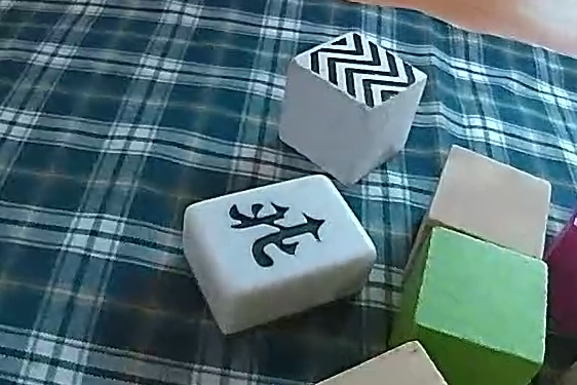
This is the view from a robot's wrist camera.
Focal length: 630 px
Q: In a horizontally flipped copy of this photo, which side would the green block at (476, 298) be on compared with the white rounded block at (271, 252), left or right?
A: Left
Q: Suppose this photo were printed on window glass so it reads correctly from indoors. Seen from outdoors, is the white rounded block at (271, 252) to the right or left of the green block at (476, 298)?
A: Right
